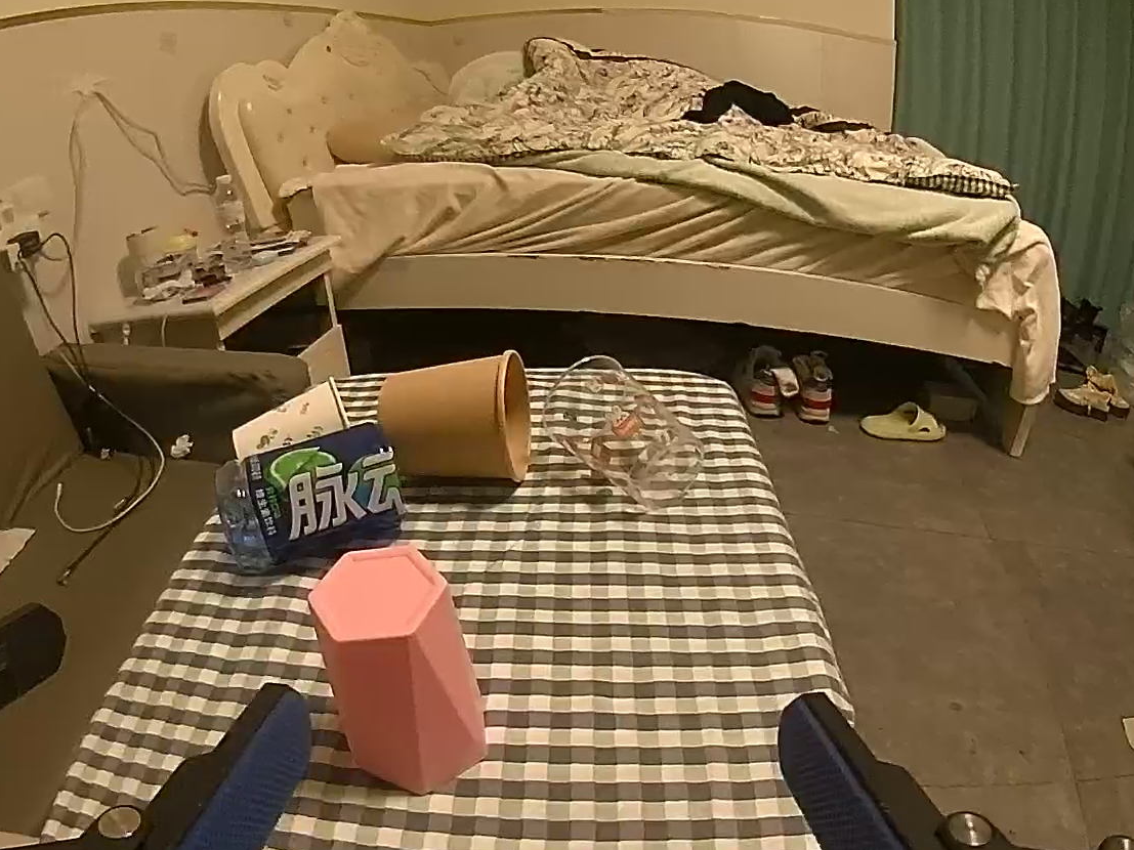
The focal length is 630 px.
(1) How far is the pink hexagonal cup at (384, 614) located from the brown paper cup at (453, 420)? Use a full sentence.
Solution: The distance of the pink hexagonal cup at (384, 614) from the brown paper cup at (453, 420) is about 19.9 centimeters.
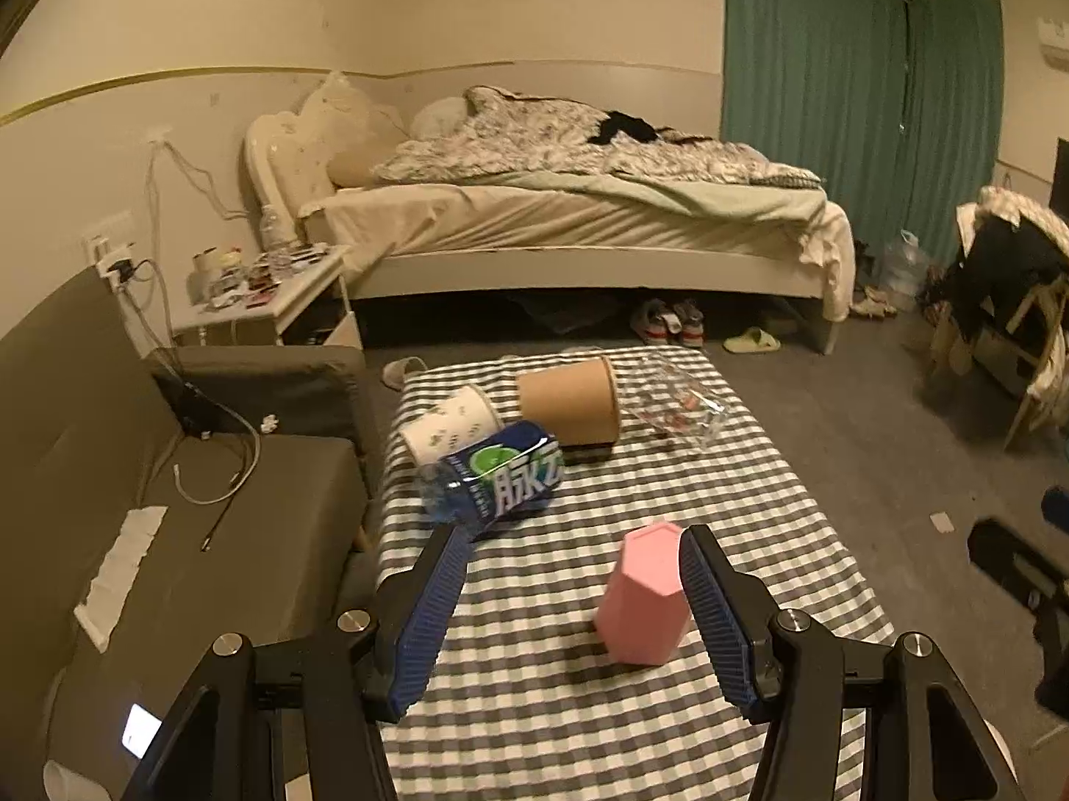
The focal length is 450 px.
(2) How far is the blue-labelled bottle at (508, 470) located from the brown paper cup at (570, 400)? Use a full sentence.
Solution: The distance of the blue-labelled bottle at (508, 470) from the brown paper cup at (570, 400) is about 9.6 centimeters.
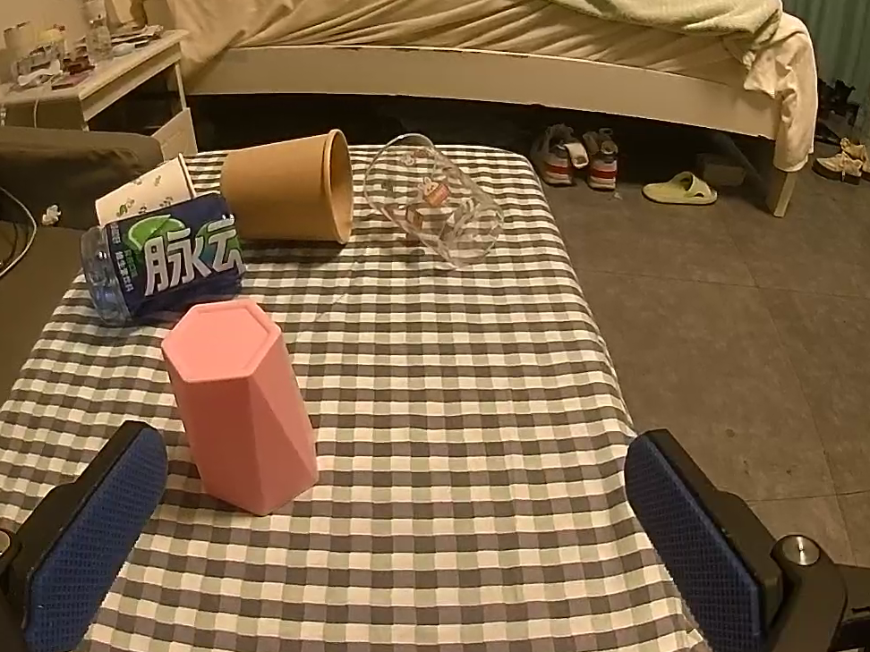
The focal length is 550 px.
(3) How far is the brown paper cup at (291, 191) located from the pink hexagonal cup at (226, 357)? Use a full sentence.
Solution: The distance of the brown paper cup at (291, 191) from the pink hexagonal cup at (226, 357) is about 19.7 centimeters.
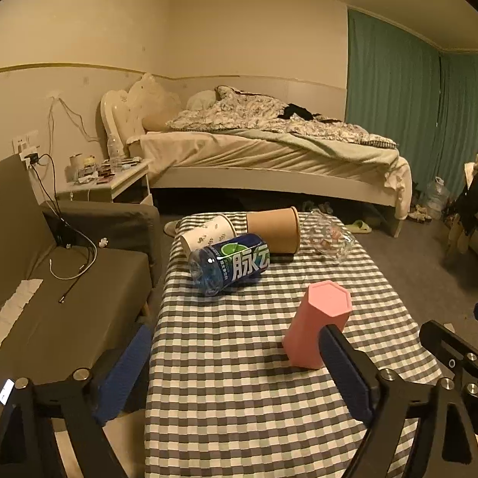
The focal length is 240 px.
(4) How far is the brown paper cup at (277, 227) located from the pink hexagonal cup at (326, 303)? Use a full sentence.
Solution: The distance of the brown paper cup at (277, 227) from the pink hexagonal cup at (326, 303) is about 19.9 centimeters.
